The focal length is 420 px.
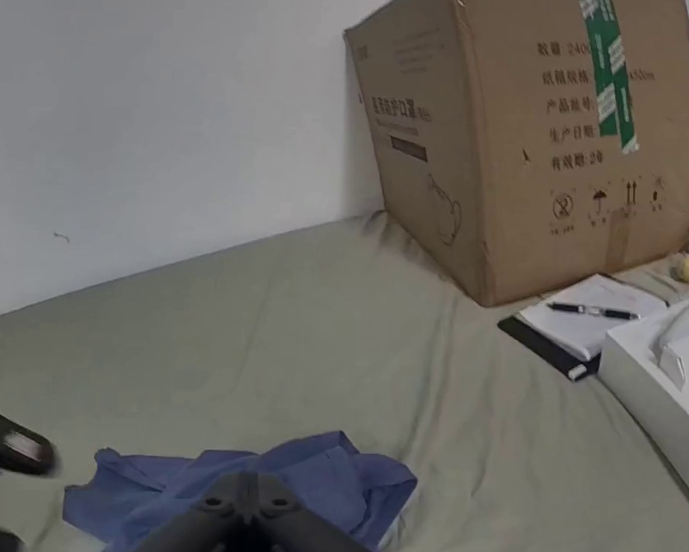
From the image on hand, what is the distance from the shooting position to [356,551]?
71 mm

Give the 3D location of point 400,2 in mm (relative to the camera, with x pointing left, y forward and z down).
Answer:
(-117, 630, -456)

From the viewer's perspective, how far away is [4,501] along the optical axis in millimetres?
377

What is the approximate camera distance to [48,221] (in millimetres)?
1003

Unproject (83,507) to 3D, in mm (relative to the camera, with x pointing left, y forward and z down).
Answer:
(289, 375, 271)

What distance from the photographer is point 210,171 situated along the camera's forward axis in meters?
1.072

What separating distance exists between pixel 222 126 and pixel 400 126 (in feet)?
1.545

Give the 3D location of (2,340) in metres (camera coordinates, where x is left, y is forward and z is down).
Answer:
(0.878, 0.845, 0.164)

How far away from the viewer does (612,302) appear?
1.902 feet

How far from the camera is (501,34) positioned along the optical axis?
1.652 ft

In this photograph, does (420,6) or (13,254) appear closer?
(420,6)

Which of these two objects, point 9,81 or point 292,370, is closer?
point 292,370

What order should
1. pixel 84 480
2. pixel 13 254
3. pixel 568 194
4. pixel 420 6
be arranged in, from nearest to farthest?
pixel 84 480
pixel 420 6
pixel 568 194
pixel 13 254

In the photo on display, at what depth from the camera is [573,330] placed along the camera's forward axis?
1.793 ft

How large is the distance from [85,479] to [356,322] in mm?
460

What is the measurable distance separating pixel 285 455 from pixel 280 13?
1020mm

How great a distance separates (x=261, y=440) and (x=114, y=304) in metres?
0.655

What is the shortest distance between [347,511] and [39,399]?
0.586 meters

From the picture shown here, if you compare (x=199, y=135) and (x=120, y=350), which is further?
(x=199, y=135)

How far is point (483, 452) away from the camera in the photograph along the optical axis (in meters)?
0.416

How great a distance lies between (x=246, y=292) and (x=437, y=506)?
592 millimetres

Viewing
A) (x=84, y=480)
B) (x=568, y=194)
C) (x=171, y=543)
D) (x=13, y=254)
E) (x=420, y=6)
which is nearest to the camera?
(x=171, y=543)

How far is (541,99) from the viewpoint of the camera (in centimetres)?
54.7
